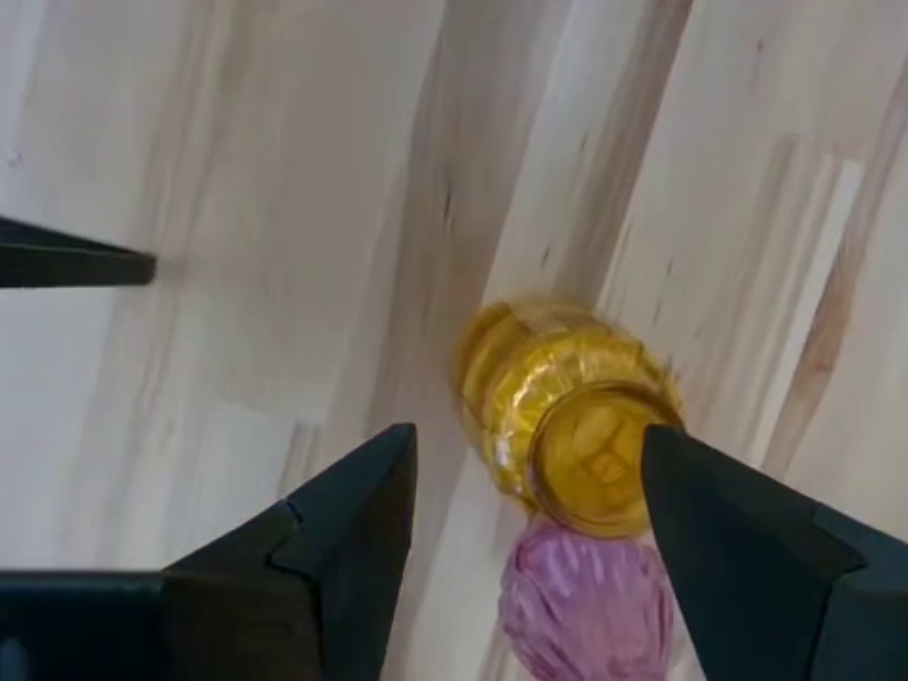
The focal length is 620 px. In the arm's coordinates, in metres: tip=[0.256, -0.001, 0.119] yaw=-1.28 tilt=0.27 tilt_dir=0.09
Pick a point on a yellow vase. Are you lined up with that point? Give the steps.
Yellow vase: at (564, 388)
Spot straight below the gripper: (517, 412)
Offset right in the image ≈ 0.011 m
Offset up in the image ≈ 0.006 m
Image right, in the arm's axes = (cos(yaw), sin(yaw)) = (cos(-1.28), sin(-1.28)) = (0.287, -0.958)
Image up, in the arm's axes = (-sin(yaw), cos(yaw)) = (0.958, 0.287)
Move = offset right * image right + offset up * image up = 0.011 * (0.287, -0.958) + 0.006 * (0.958, 0.287) = (0.009, -0.009) m
Target = tip + move = (0.256, -0.001) + (0.009, -0.009) = (0.265, -0.010) m
Distance to move = sqrt(0.009^2 + (-0.009)^2) = 0.013 m
Lined up (within 0.02 m)? 0.013 < 0.02, so yes
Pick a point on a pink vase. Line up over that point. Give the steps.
Pink vase: at (585, 598)
Spot straight below the gripper: (517, 412)
Offset right in the image ≈ 0.026 m
Offset up in the image ≈ -0.066 m
Image right, in the arm's axes = (cos(yaw), sin(yaw)) = (cos(-1.28), sin(-1.28)) = (0.287, -0.958)
Image up, in the arm's axes = (-sin(yaw), cos(yaw)) = (0.958, 0.287)
Move = offset right * image right + offset up * image up = 0.026 * (0.287, -0.958) + (-0.066) * (0.958, 0.287) = (-0.056, -0.044) m
Target = tip + move = (0.256, -0.001) + (-0.056, -0.044) = (0.200, -0.045) m
Distance to move = sqrt((-0.056)^2 + (-0.044)^2) = 0.071 m
Lined up before moving (within 0.02 m)? 0.071 >= 0.02, so no
